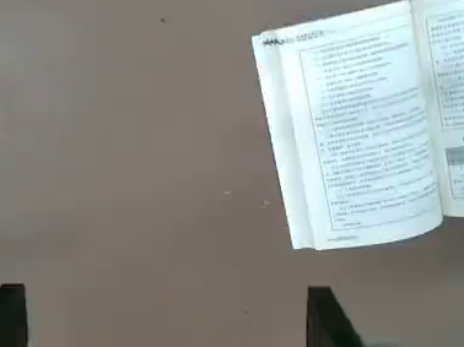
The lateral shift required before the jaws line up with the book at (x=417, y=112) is 8.9 inches to the right.
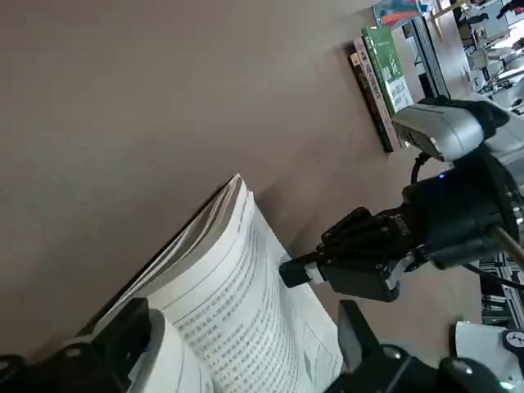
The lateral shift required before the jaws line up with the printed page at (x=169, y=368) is 1.4 inches to the left.
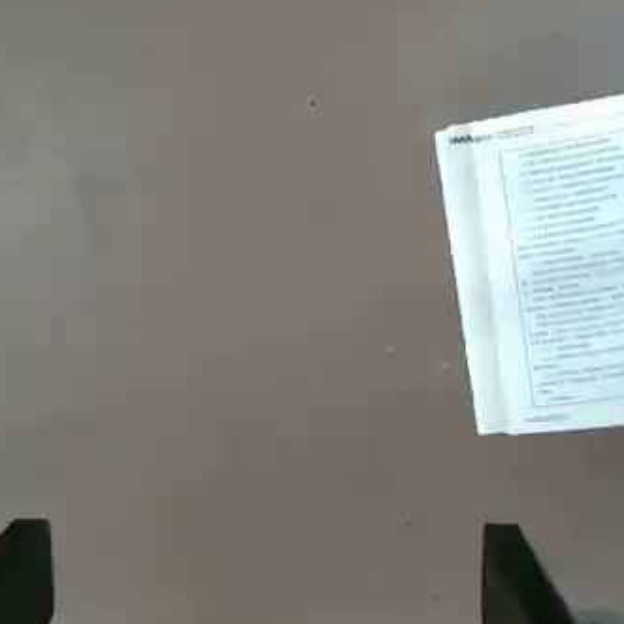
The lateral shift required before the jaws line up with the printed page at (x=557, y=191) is 6.9 inches to the right.
